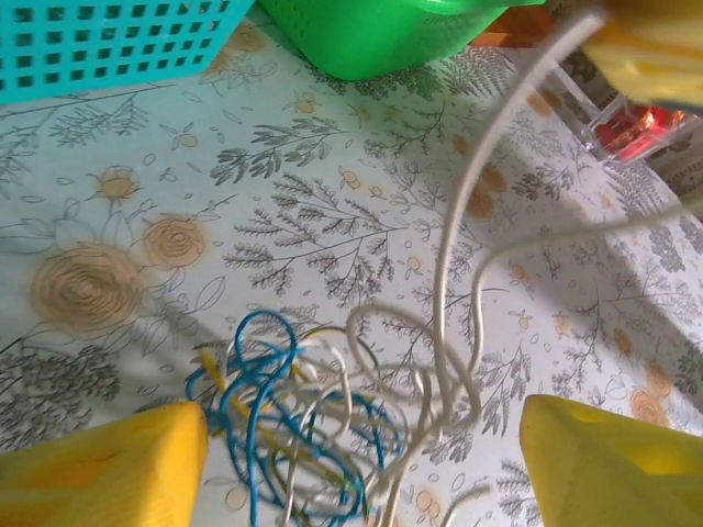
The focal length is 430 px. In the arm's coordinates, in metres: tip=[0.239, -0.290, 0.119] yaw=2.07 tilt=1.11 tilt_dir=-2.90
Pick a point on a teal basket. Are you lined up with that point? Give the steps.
Teal basket: pixel (62, 46)
Spot straight below the gripper: (250, 477)
Error right in the picture: about -0.112 m
Error up in the picture: about 0.149 m
Picture right, in the arm's axes = (cos(yaw), sin(yaw)) = (cos(2.07), sin(2.07)) = (-0.479, 0.878)
Picture up, in the arm's axes = (-sin(yaw), cos(yaw)) = (-0.878, -0.479)
Move = error right * picture right + error up * picture up = -0.112 * (-0.479, 0.878) + 0.149 * (-0.878, -0.479) = (-0.077, -0.170) m
Target = tip + move = (0.239, -0.290) + (-0.077, -0.170) = (0.162, -0.460) m
Distance to move = sqrt((-0.077)^2 + (-0.170)^2) = 0.187 m
Lined up (within 0.02 m)? 0.187 >= 0.02, so no
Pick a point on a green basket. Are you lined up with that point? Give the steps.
Green basket: pixel (355, 38)
Spot straight below the gripper: (250, 477)
Error right in the picture: about 0.021 m
Error up in the picture: about 0.252 m
Picture right, in the arm's axes = (cos(yaw), sin(yaw)) = (cos(2.07), sin(2.07)) = (-0.479, 0.878)
Picture up, in the arm's axes = (-sin(yaw), cos(yaw)) = (-0.878, -0.479)
Move = error right * picture right + error up * picture up = 0.021 * (-0.479, 0.878) + 0.252 * (-0.878, -0.479) = (-0.231, -0.102) m
Target = tip + move = (0.239, -0.290) + (-0.231, -0.102) = (0.008, -0.392) m
Distance to move = sqrt((-0.231)^2 + (-0.102)^2) = 0.253 m
Lined up (within 0.02 m)? 0.253 >= 0.02, so no
